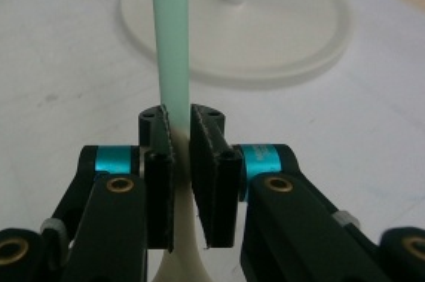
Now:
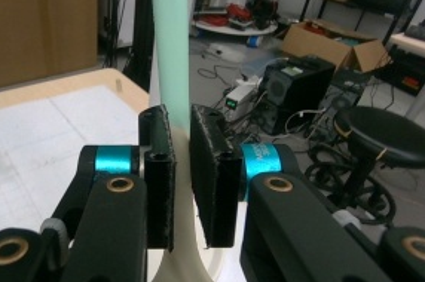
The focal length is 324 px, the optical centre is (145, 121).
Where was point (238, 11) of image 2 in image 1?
out of view
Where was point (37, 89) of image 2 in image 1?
out of view
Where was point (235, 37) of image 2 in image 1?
out of view
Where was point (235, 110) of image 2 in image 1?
out of view
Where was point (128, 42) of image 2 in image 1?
out of view
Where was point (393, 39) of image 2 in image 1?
out of view
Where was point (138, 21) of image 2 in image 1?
out of view
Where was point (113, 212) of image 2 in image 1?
on the gripper
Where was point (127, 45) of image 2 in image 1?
out of view
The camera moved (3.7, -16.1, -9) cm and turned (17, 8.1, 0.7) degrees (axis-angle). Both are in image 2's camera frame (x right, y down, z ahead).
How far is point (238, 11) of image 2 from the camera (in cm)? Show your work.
Match in image 1: out of view, so can't triangulate
Depth ≈ 292.8 cm
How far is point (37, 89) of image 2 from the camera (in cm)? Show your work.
Match in image 1: out of view, so can't triangulate
Depth ≈ 74.8 cm
